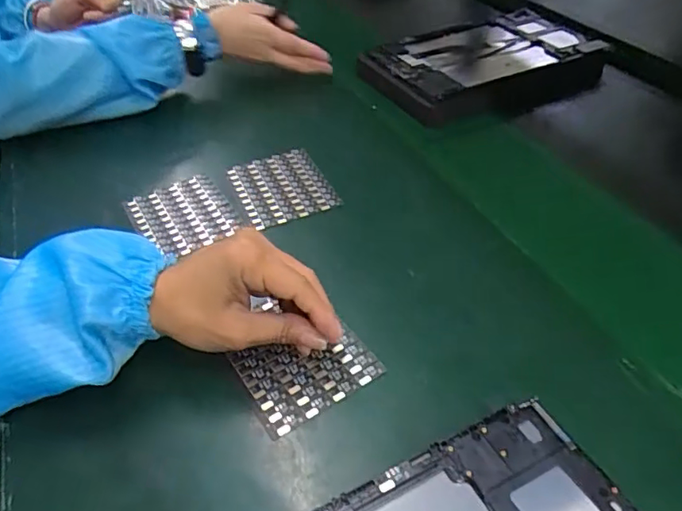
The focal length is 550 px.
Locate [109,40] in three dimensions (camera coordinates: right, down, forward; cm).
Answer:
(-23.3, -21.8, 53.8)

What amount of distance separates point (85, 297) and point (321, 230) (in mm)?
205

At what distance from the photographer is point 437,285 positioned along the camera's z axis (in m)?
0.408

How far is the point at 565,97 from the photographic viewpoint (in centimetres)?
63.2

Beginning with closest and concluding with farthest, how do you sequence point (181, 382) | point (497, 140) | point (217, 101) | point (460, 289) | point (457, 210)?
point (181, 382) < point (460, 289) < point (457, 210) < point (497, 140) < point (217, 101)

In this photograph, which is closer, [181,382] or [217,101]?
[181,382]

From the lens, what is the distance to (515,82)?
600mm

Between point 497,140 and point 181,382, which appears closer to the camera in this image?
point 181,382

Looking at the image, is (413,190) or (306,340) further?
(413,190)

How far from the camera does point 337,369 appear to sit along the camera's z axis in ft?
1.155

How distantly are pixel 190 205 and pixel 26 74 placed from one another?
22.4 cm

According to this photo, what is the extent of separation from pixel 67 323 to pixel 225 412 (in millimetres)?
110

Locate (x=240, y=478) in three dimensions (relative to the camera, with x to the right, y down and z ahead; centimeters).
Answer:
(-5.7, 12.6, 30.6)

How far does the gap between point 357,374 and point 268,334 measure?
0.064 m

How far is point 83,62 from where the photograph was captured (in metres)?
0.524

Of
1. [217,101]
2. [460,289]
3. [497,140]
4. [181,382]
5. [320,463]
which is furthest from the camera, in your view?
[217,101]

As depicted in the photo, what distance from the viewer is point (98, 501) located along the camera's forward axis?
29.8 cm

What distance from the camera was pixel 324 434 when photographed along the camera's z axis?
0.324 meters

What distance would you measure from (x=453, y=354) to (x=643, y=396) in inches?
4.24

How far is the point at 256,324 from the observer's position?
327 mm

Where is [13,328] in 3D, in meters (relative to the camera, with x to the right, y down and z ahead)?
(-0.196, 0.044, 0.315)

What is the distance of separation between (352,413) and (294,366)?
4.8 cm

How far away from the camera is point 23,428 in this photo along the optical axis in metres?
0.333
